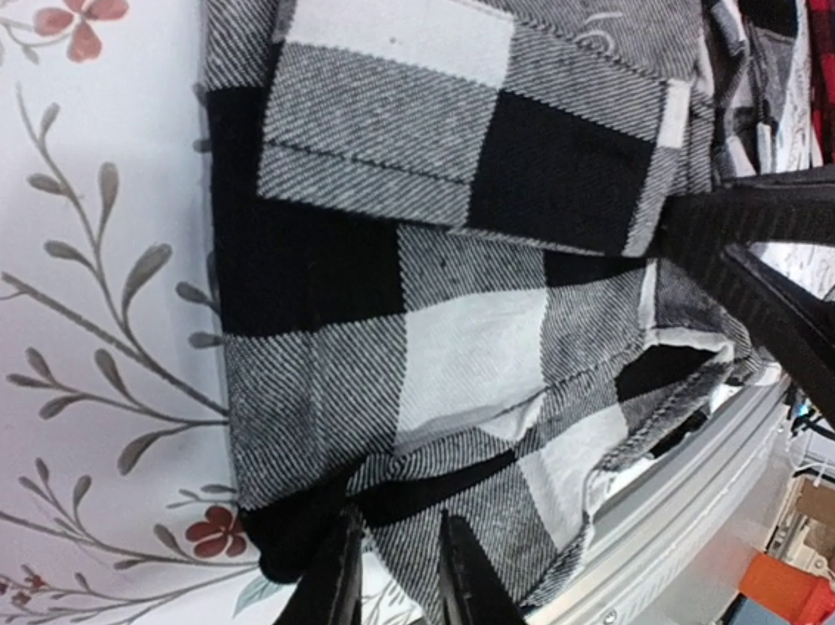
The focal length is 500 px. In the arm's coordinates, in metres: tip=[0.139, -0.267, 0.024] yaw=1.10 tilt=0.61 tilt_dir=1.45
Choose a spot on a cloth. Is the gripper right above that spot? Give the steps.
Cloth: at (441, 111)
Where the gripper would land: (378, 512)
Gap right in the image ≈ 0.011 m
Gap up in the image ≈ 0.081 m
Image right, in the arm's axes = (cos(yaw), sin(yaw)) = (cos(1.10), sin(1.10)) = (0.454, 0.891)
Image up, in the arm's axes = (-sin(yaw), cos(yaw)) = (-0.891, 0.454)
Move = gap right × image right + gap up × image up = 0.011 × (0.454, 0.891) + 0.081 × (-0.891, 0.454) = (-0.067, 0.047) m
Target = tip + move = (0.139, -0.267) + (-0.067, 0.047) = (0.072, -0.220) m
Distance to move = √((-0.067)² + 0.047²) = 0.082 m
Lined up (within 0.02 m)? 0.082 ≥ 0.02, so no
